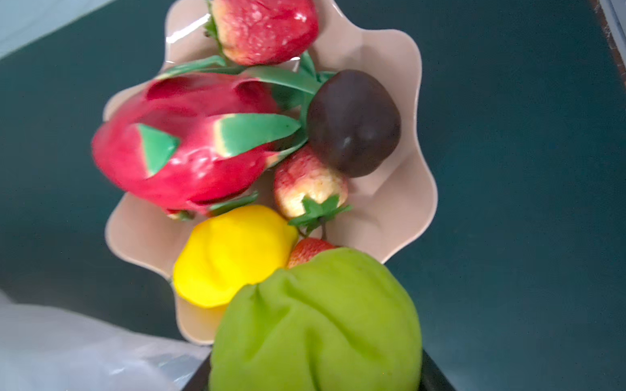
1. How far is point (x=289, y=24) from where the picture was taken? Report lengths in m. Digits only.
0.202
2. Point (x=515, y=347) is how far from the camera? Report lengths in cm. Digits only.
20.9
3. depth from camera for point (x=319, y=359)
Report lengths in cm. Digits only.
6.6
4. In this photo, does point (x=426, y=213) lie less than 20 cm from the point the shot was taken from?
yes
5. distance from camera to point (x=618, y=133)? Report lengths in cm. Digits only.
20.4
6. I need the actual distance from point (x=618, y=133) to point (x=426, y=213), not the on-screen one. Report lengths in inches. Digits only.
6.9
